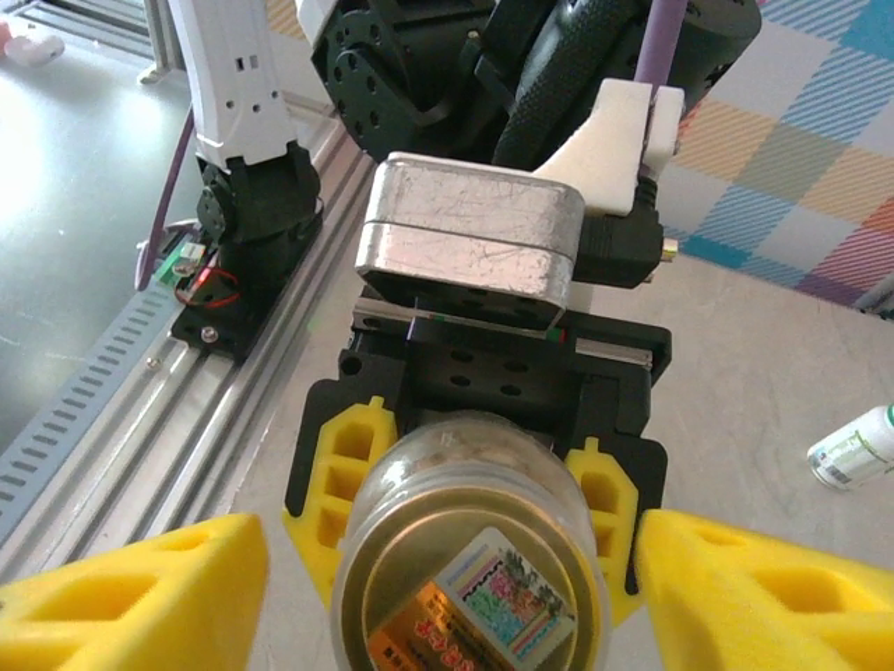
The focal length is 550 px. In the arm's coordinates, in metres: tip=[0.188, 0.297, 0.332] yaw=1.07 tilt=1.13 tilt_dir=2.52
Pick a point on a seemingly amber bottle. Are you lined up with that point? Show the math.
Seemingly amber bottle: at (477, 558)
Where the gripper would land if it went straight down: (449, 544)
Offset right in the picture ≈ 0.000 m
Offset up in the picture ≈ -0.006 m
Picture right, in the arm's axes = (cos(yaw), sin(yaw)) = (cos(1.07), sin(1.07)) = (0.480, 0.877)
Picture up, in the arm's axes = (-sin(yaw), cos(yaw)) = (-0.877, 0.480)
Move = offset right × picture right + offset up × picture up = 0.000 × (0.480, 0.877) + (-0.006) × (-0.877, 0.480) = (0.005, -0.003) m
Target = tip + move = (0.188, 0.297) + (0.005, -0.003) = (0.193, 0.294) m
Distance to move = √(0.005² + (-0.003)²) = 0.006 m
Lined up (within 0.02 m)? 0.006 < 0.02, so yes
